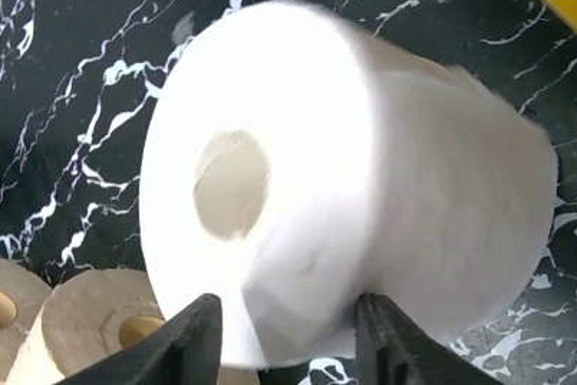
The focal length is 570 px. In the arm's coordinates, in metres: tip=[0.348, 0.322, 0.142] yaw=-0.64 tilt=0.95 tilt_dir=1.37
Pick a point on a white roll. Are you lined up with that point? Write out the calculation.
White roll: pixel (323, 167)
Where the gripper would land, going straight down: (292, 303)
Gap right in the picture ~ 0.010 m
Gap up in the picture ~ 0.036 m
Picture right, in the arm's axes = (cos(yaw), sin(yaw)) = (cos(-0.64), sin(-0.64)) = (0.802, -0.597)
Picture up, in the arm's axes = (-sin(yaw), cos(yaw)) = (0.597, 0.802)
Move = gap right * picture right + gap up * picture up = 0.010 * (0.802, -0.597) + 0.036 * (0.597, 0.802) = (0.030, 0.023) m
Target = tip + move = (0.348, 0.322) + (0.030, 0.023) = (0.378, 0.345) m
Distance to move = sqrt(0.030**2 + 0.023**2) = 0.038 m
Lined up (within 0.02 m)? 0.038 >= 0.02, so no
